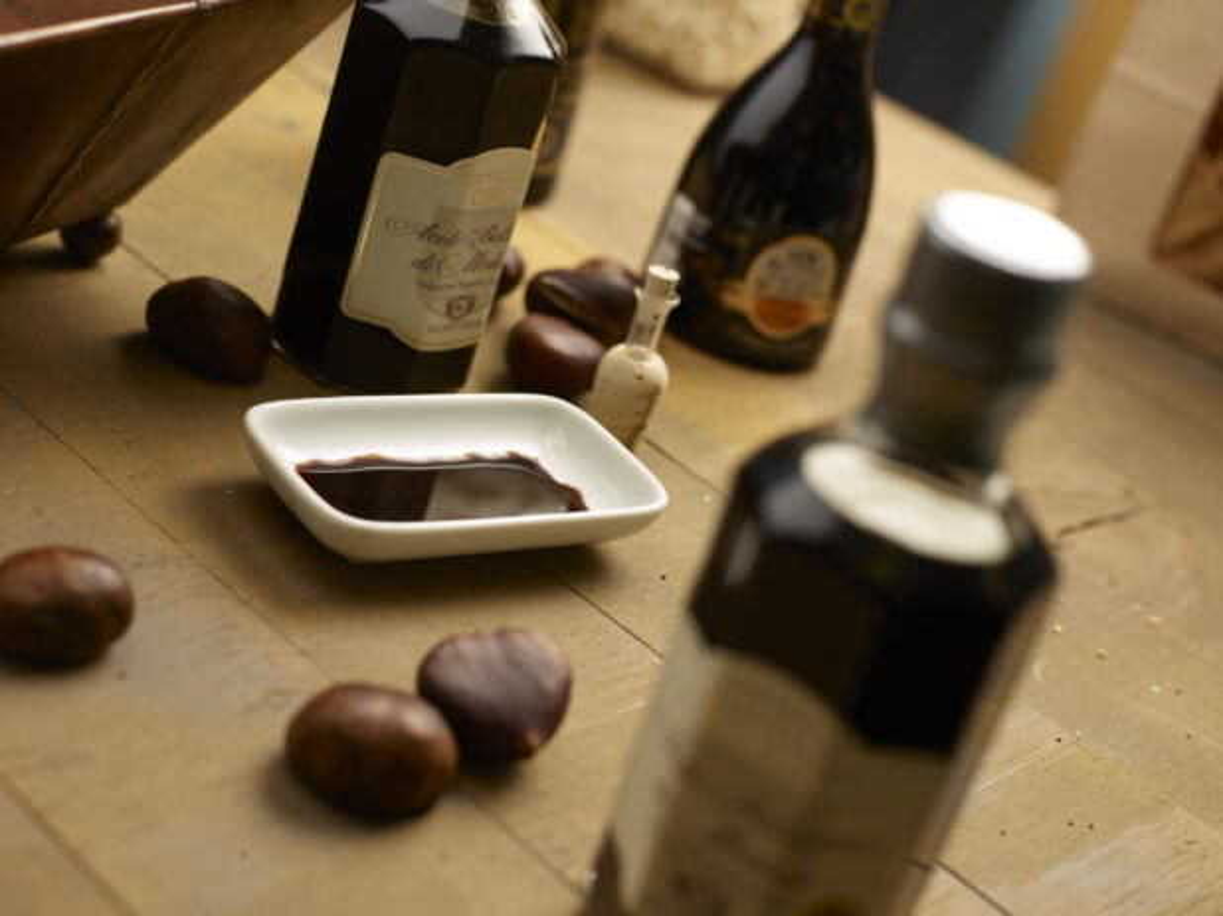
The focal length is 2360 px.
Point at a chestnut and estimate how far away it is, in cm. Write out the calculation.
Position in the image: (373, 750)
Edges: (289, 731), (458, 770)
Size in pixels = √((458 - 289)² + (770 - 731)²) = 173 px
Actual size ≈ 3.0 cm
Depth = focal length × actual size / size in pixels = 2360 × 3.0 / 173 = 40.9 cm
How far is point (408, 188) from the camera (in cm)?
51.5
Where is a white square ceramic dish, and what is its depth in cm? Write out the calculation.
Position in the image: (452, 438)
Edges: (250, 450), (661, 485)
Size in pixels = √((661 - 250)² + (485 - 450)²) = 412 px
Actual size ≈ 9.1 cm
Depth = focal length × actual size / size in pixels = 2360 × 9.1 / 412 = 52.1 cm
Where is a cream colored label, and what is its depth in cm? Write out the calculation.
Position in the image: (907, 505)
Edges: (802, 459), (1010, 550)
Size in pixels = √((1010 - 802)² + (550 - 459)²) = 227 px
Actual size ≈ 3.4 cm
Depth = focal length × actual size / size in pixels = 2360 × 3.4 / 227 = 35.3 cm
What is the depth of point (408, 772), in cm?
40.8
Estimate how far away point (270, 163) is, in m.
0.673
